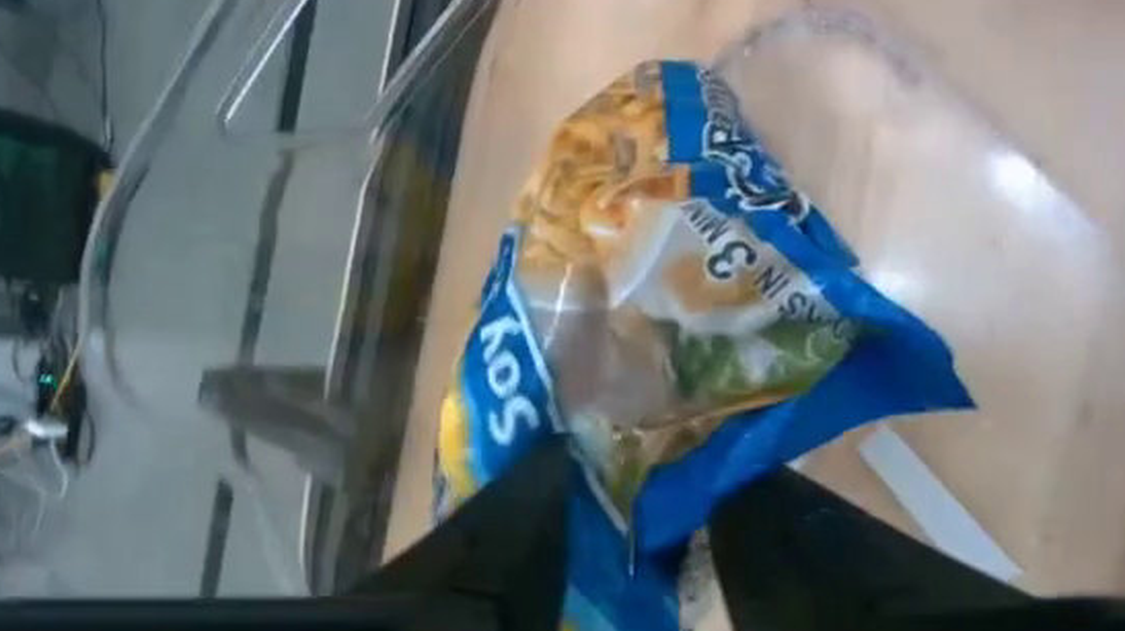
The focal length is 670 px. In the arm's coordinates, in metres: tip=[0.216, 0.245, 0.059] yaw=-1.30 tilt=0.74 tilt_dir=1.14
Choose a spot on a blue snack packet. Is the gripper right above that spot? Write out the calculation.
Blue snack packet: at (683, 362)
Spot straight below the gripper: (646, 463)
Offset right in the image ≈ 0.015 m
Offset up in the image ≈ 0.014 m
Image right, in the arm's axes = (cos(yaw), sin(yaw)) = (cos(-1.30), sin(-1.30)) = (0.267, -0.964)
Image up, in the arm's axes = (-sin(yaw), cos(yaw)) = (0.964, 0.267)
Move = offset right * image right + offset up * image up = 0.015 * (0.267, -0.964) + 0.014 * (0.964, 0.267) = (0.018, -0.011) m
Target = tip + move = (0.216, 0.245) + (0.018, -0.011) = (0.234, 0.234) m
Length of the move = sqrt(0.018^2 + (-0.011)^2) = 0.021 m
Lined up (within 0.02 m)? 0.021 >= 0.02, so no
